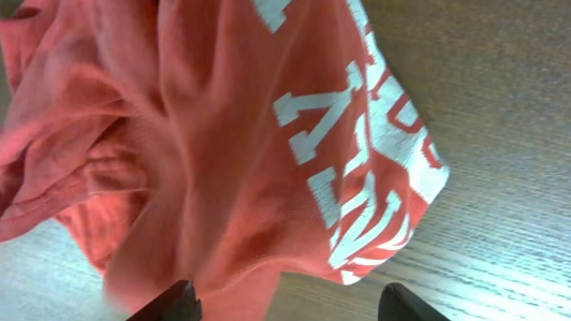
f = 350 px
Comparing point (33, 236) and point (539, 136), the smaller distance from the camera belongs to point (539, 136).
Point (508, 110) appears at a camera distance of 16.8 centimeters.
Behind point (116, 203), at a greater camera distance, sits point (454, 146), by 2.4 centimeters.
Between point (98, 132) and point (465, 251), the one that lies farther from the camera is point (465, 251).
